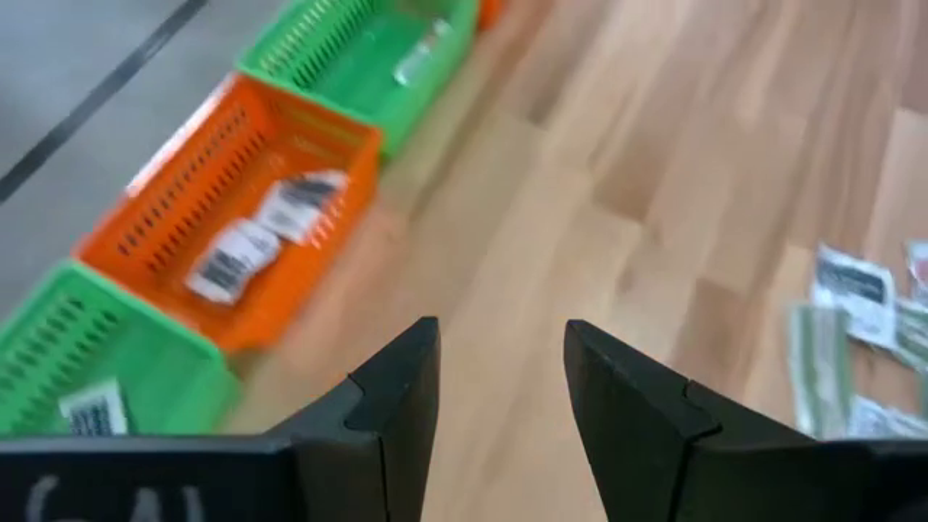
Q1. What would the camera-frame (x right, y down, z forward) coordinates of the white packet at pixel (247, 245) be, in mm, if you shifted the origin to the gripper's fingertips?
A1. (-153, -32, 195)

